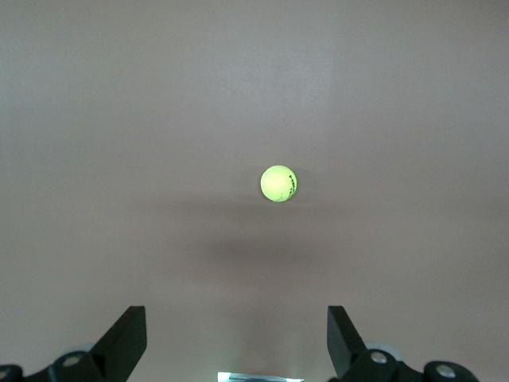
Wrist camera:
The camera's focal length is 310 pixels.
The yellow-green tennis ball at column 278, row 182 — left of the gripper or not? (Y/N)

N.

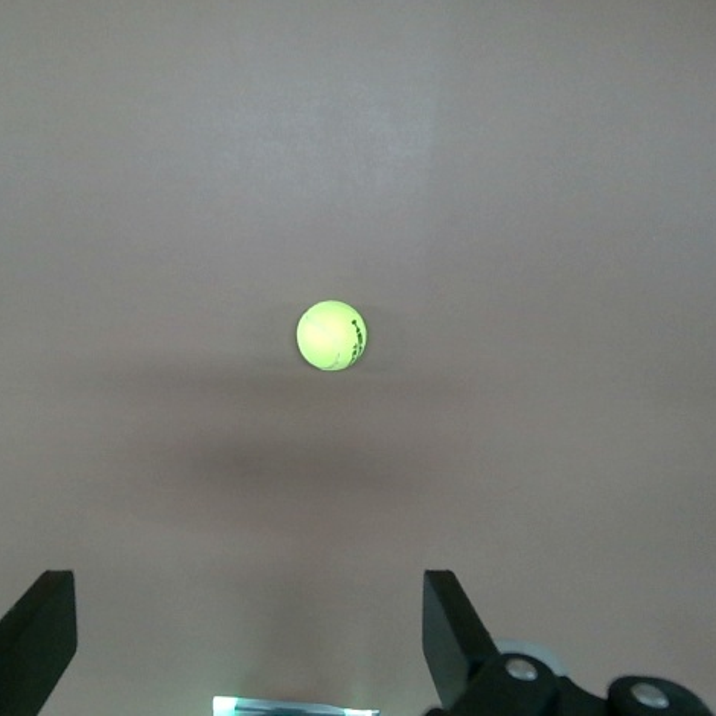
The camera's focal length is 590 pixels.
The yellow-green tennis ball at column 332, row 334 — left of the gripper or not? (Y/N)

N.

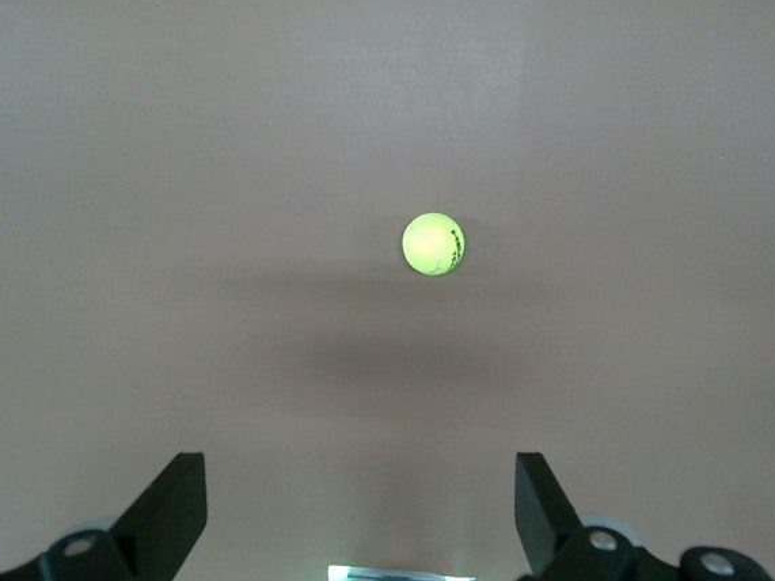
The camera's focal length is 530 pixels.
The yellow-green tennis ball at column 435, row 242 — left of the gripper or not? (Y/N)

N.

